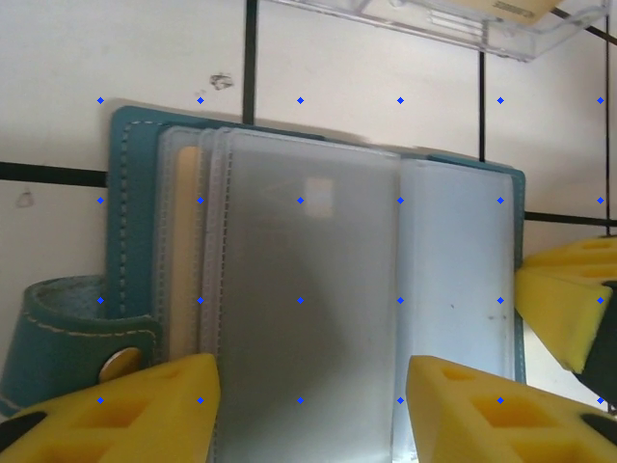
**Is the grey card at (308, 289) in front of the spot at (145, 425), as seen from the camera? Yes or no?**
No.

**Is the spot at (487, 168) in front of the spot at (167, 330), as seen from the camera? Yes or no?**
No.

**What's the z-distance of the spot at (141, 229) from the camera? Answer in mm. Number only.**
92

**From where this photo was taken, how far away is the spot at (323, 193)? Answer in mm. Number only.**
107

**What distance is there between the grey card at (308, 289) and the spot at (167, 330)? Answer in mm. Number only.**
37

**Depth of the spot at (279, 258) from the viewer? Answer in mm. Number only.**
100

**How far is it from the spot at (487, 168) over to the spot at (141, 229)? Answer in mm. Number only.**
124

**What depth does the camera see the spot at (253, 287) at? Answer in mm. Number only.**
97

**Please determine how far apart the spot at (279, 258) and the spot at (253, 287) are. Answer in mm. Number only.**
10

